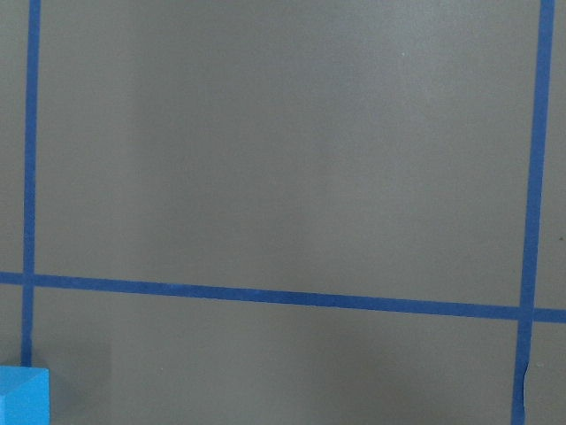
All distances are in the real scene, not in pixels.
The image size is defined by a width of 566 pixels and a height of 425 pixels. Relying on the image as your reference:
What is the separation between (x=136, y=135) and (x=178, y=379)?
19.9 centimetres

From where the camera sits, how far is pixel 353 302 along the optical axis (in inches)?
12.38

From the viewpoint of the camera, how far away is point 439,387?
1.015ft

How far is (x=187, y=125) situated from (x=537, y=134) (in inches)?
10.43

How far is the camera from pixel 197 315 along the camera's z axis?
32.6 centimetres

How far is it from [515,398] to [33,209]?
408 millimetres

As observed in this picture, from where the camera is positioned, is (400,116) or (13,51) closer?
(400,116)

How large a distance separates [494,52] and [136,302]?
33.7cm

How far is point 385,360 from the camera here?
1.027 ft

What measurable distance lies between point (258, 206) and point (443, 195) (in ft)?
0.46

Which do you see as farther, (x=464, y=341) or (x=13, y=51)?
(x=13, y=51)

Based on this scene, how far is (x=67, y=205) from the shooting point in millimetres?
334

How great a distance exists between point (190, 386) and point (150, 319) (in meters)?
0.06

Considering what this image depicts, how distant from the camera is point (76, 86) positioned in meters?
0.33

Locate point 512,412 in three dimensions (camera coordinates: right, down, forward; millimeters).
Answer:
(172, 151, 305)

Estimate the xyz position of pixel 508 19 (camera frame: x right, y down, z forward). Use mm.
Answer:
(167, -142, 301)

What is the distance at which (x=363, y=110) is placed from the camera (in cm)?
31.1

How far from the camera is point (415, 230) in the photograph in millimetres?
309

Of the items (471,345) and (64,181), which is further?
(64,181)

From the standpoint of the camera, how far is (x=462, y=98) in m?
0.30

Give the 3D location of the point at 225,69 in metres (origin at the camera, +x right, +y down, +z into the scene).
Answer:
(-0.045, -0.111, 0.320)
